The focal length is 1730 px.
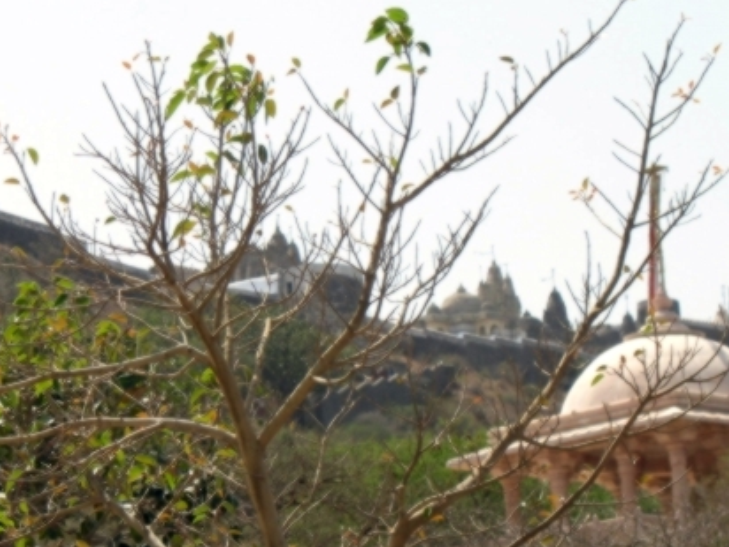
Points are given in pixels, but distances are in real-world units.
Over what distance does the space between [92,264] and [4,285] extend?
27267 millimetres

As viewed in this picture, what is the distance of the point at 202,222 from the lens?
14.7 ft

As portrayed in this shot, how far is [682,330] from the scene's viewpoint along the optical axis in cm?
1924

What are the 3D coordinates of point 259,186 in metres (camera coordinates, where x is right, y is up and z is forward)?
(-0.26, 0.21, 4.26)

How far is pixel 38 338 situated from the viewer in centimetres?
521

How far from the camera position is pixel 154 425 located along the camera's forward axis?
433cm

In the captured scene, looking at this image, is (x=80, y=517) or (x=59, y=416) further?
(x=80, y=517)

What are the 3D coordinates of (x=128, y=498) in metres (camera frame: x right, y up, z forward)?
(-0.84, -0.80, 6.12)

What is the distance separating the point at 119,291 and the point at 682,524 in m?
6.04

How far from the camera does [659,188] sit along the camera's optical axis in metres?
5.44

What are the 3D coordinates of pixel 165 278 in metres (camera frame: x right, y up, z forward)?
(-0.46, -0.01, 4.01)

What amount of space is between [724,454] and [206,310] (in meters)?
14.4

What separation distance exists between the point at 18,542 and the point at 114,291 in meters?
1.41

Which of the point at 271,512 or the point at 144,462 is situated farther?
the point at 144,462

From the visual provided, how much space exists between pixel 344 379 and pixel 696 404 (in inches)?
35.4

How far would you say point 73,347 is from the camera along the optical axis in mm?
4929

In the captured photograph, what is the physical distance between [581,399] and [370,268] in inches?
586

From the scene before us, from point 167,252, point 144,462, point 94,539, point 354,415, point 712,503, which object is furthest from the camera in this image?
point 354,415

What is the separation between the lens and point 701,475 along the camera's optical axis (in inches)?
752

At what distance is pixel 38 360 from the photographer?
640cm

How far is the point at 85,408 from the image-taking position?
5541 mm

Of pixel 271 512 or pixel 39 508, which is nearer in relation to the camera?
pixel 271 512

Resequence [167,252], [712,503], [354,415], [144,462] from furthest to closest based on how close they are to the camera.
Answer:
[354,415]
[712,503]
[144,462]
[167,252]
